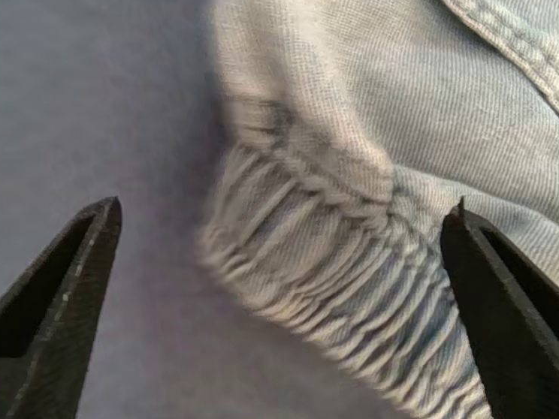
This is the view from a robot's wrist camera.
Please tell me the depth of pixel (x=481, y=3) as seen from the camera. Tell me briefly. Somewhere near 18.1 centimetres.
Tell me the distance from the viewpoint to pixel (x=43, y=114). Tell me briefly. Estimated at 14.9 centimetres.
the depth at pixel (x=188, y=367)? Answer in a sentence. Pixel (x=188, y=367) sits about 16.4 centimetres away.
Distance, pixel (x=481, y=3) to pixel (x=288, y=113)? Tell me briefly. Estimated: 8.4 centimetres.
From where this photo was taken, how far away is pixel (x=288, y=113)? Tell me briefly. About 15.7 centimetres.
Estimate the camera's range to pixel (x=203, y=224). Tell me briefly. Maybe 16.6 centimetres.
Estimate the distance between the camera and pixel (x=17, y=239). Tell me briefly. Depth: 14.5 centimetres.
